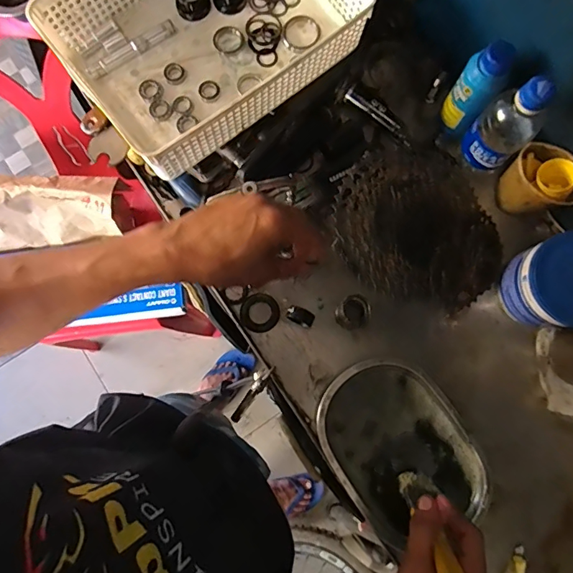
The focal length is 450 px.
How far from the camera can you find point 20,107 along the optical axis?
850 millimetres

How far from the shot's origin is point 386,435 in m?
0.54

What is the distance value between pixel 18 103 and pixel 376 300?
773 mm

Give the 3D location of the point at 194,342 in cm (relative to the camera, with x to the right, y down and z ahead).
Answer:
(-29.2, 17.6, 141.9)

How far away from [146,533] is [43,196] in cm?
74.4

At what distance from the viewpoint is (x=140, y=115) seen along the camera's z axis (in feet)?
1.86

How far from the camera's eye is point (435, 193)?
56.5cm

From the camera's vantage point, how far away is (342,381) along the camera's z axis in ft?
1.72

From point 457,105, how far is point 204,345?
1.06 metres

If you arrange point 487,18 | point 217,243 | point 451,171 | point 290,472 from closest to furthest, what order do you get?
1. point 217,243
2. point 487,18
3. point 451,171
4. point 290,472

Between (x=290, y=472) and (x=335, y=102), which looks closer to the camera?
(x=335, y=102)

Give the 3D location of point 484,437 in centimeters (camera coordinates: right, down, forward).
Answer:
(24.8, 18.8, 56.1)

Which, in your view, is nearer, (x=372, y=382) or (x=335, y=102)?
(x=372, y=382)

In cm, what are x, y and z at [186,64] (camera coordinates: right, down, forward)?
(-12.8, -28.5, 57.4)

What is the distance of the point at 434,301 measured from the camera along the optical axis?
1.842 feet

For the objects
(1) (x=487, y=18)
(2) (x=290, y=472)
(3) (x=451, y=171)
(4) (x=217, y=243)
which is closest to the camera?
(4) (x=217, y=243)

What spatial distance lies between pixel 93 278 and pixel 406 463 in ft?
1.34

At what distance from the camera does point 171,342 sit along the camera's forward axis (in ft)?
4.65

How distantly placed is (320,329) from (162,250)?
0.26 meters

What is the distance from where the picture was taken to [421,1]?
55.6 cm

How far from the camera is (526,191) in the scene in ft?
1.70

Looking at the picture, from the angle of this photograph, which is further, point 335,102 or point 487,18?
point 335,102

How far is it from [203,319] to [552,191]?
1.05m
